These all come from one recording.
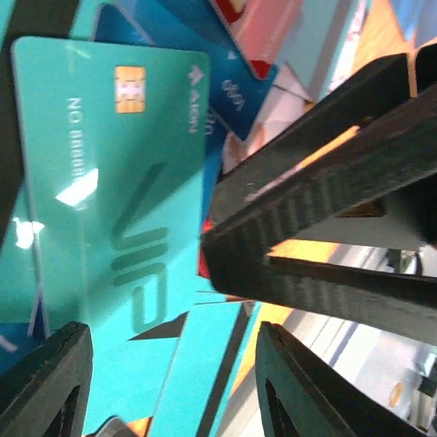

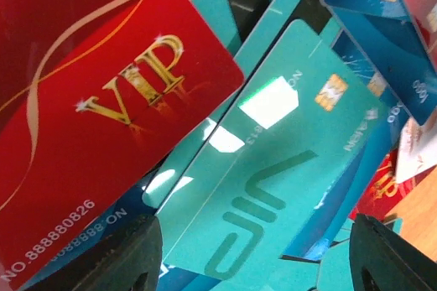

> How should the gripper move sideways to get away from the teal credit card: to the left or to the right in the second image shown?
left
